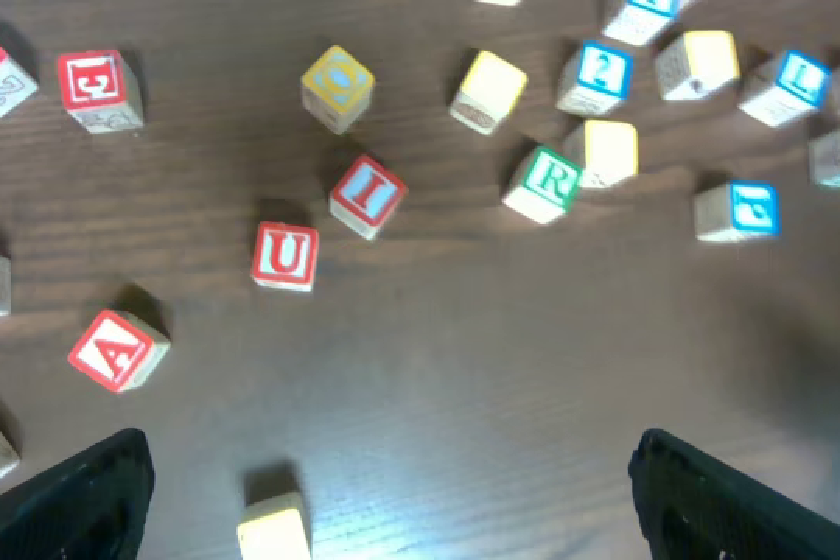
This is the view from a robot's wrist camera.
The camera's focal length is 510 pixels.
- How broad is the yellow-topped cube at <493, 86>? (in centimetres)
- about 3.1 cm
